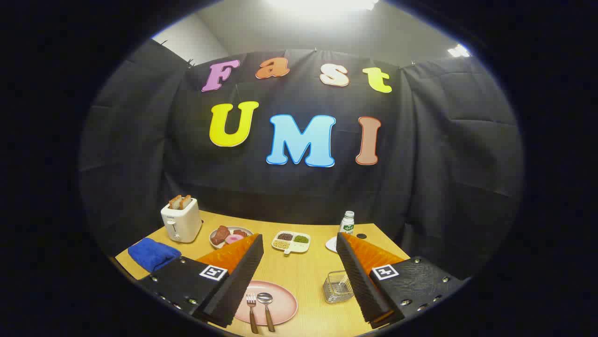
How far does point (397, 224) lie from the point of view of this shot?
Answer:
~30.7 inches.
Please tell me the depth of point (344, 137) as seen from the camera.
Answer:
~28.3 inches.
Give me the depth of point (328, 113).
Answer:
~27.4 inches.
For this image, determine the depth of point (212, 156).
Answer:
~27.4 inches.
Say the depth of point (366, 126).
Answer:
~28.3 inches.
Please report the distance between the lens and point (194, 151).
Answer:
~26.7 inches.
Find the distance between point (186, 131) and the camera.
Answer:
~25.8 inches.
I want to know how far point (328, 113) is from point (186, 131).
Answer:
~32.3 inches.
